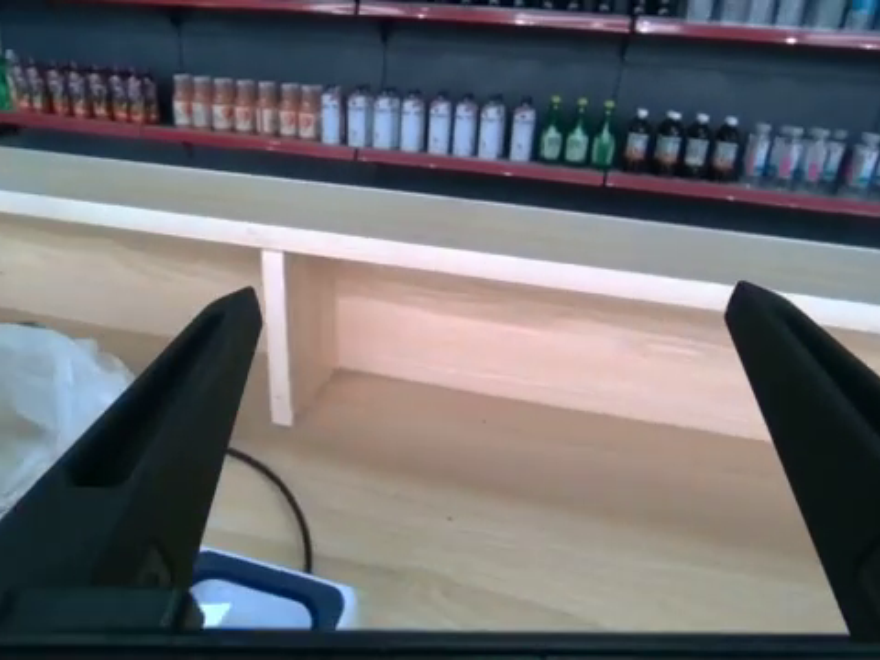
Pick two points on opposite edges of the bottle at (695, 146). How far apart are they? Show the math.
Real span ≈ 17.3 cm
Edge pixels: (692, 176), (700, 114)
Span in pixels = √((700 - 692)² + (176 - 114)²) = 63 px
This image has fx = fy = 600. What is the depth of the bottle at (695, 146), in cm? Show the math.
Distance from the camera = focal length · real span / span in pixels = 600 · 17.3 / 63 = 164.8 cm
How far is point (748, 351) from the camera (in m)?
0.123
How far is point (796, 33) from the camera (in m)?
1.533
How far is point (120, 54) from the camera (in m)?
2.075
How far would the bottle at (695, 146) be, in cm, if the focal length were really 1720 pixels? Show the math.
Distance from the camera = focal length · real span / span in pixels = 1720 · 17.3 / 63 = 472.3 cm
